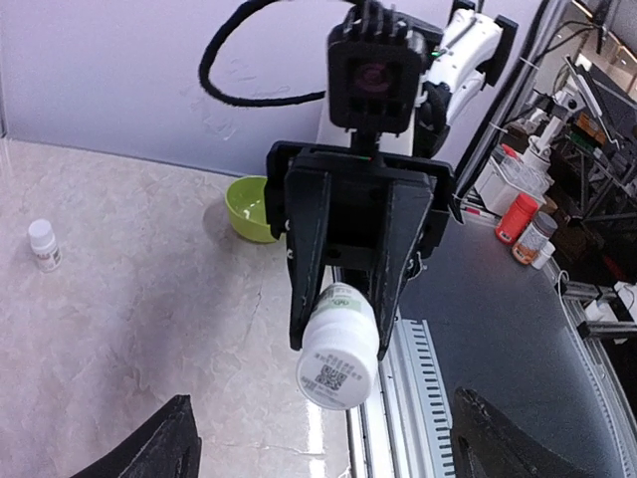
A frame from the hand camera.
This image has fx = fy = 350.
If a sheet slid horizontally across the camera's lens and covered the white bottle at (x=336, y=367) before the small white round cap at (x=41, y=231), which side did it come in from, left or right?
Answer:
Right
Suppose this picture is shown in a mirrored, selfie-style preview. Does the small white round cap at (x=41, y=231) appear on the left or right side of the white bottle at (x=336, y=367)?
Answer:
Right
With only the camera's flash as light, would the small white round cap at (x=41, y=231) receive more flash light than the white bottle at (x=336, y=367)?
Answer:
No
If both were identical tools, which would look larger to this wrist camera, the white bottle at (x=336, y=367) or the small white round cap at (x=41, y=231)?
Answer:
The white bottle
